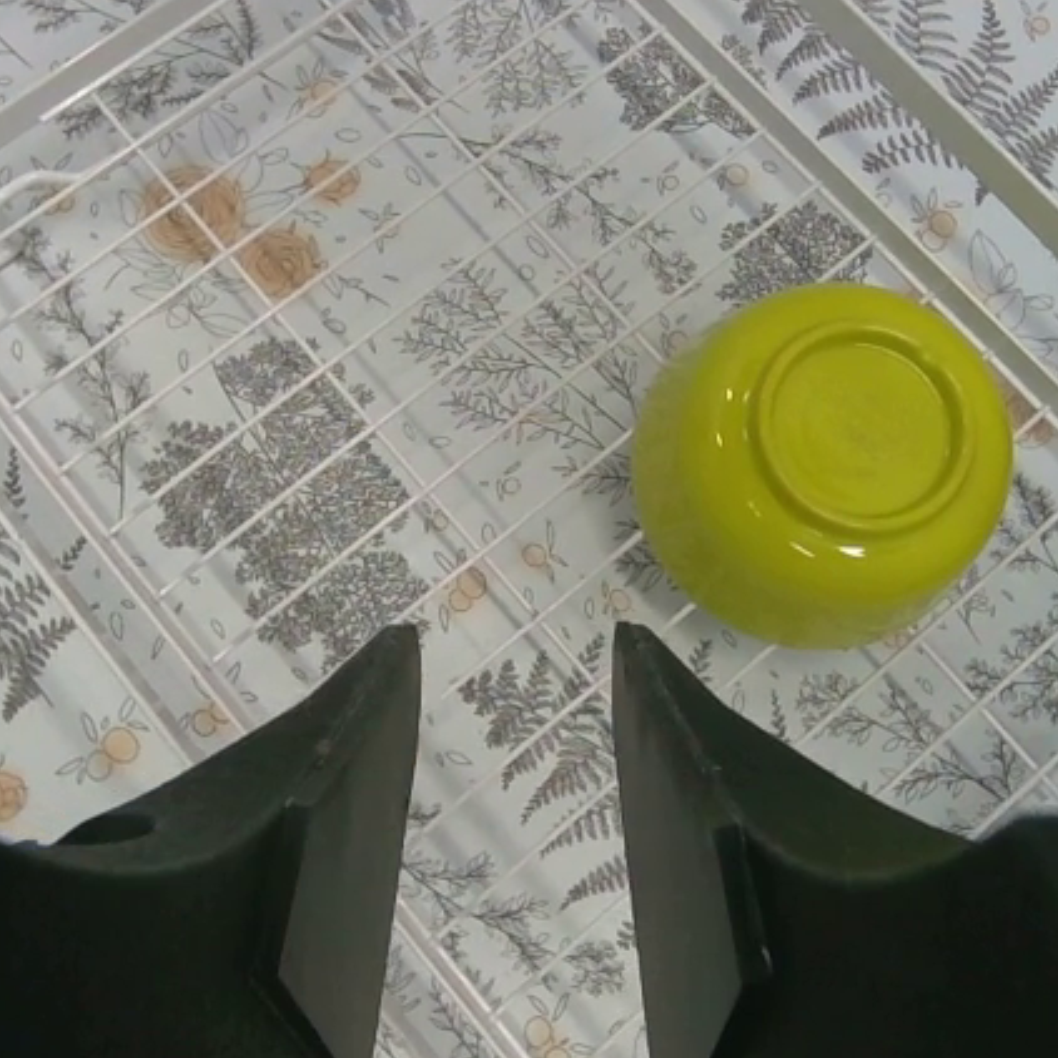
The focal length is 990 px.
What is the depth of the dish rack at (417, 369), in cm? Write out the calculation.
True size: about 32.4 cm
Opposite edges: (128, 685), (863, 183)
Size in pixels = sqrt((863 - 128)^2 + (685 - 183)^2) = 890 px
Depth = focal length * true size / size in pixels = 990 * 32.4 / 890 = 36.0 cm
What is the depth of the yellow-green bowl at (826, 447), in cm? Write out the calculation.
True size: about 10.4 cm
Opposite edges: (690, 595), (954, 331)
Size in pixels = sqrt((954 - 690)^2 + (595 - 331)^2) = 373 px
Depth = focal length * true size / size in pixels = 990 * 10.4 / 373 = 27.6 cm
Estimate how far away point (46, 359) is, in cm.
36.2
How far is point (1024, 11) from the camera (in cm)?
39.5
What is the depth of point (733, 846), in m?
0.070
